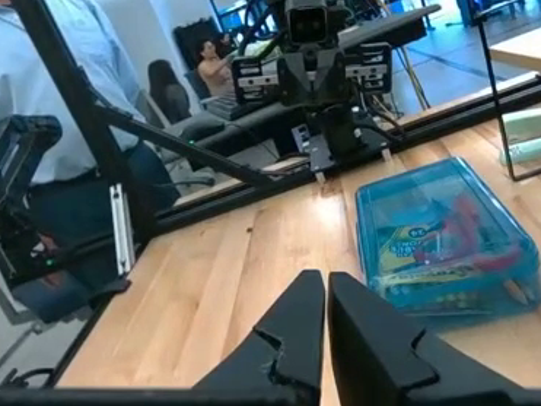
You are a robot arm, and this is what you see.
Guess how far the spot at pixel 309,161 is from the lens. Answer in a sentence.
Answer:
The depth of the spot at pixel 309,161 is 80.1 cm.
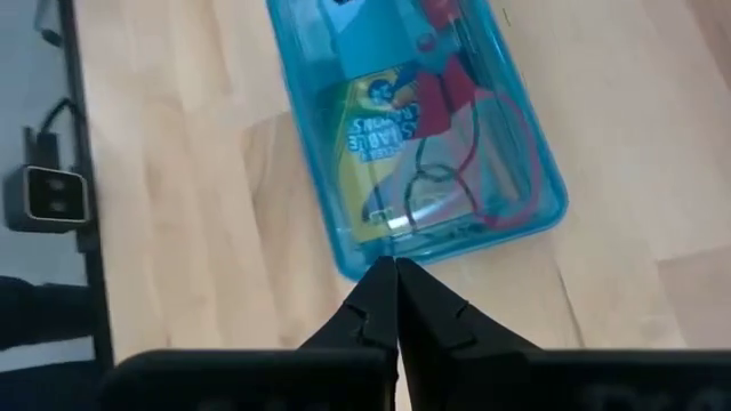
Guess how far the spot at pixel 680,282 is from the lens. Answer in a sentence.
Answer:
The depth of the spot at pixel 680,282 is 20.0 cm.
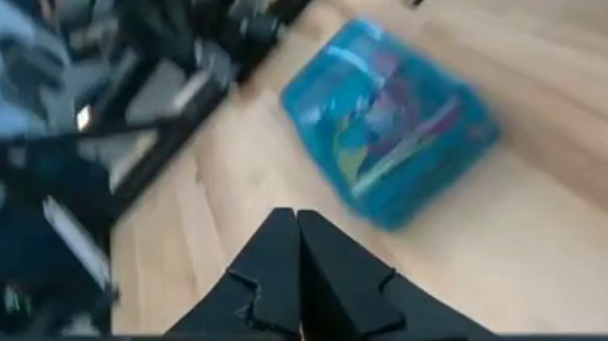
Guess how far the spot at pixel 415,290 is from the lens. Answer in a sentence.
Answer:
The depth of the spot at pixel 415,290 is 7.3 cm.
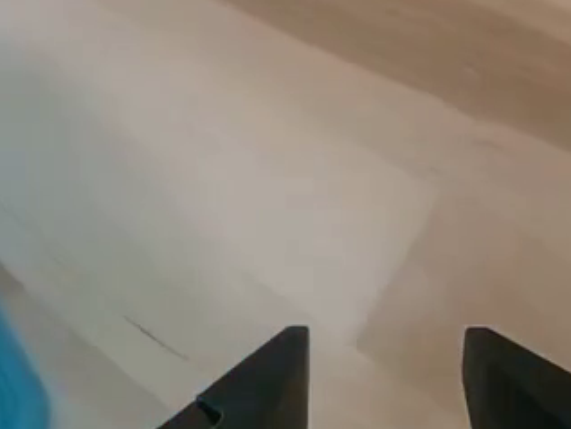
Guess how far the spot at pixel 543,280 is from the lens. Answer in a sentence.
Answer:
The depth of the spot at pixel 543,280 is 14.1 cm.
